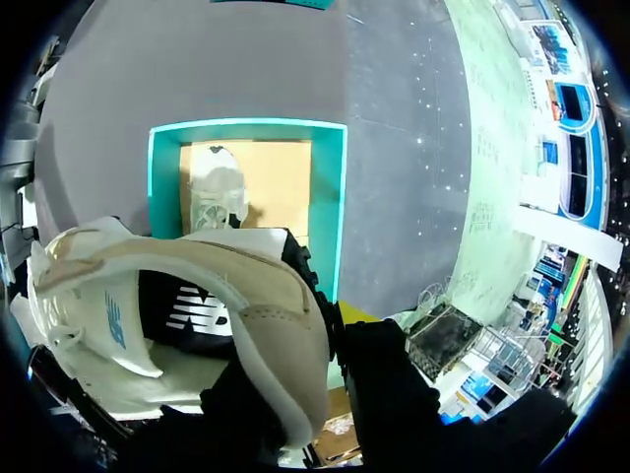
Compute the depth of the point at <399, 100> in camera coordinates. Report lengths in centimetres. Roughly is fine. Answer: Its depth is about 128 centimetres.
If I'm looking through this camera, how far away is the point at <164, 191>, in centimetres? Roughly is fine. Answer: 27 centimetres.
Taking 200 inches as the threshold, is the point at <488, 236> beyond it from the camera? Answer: no
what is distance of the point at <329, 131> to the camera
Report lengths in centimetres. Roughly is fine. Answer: It's roughly 32 centimetres from the lens.
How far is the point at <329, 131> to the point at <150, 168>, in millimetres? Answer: It comes to 284 millimetres.
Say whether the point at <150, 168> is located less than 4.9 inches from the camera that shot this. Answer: no
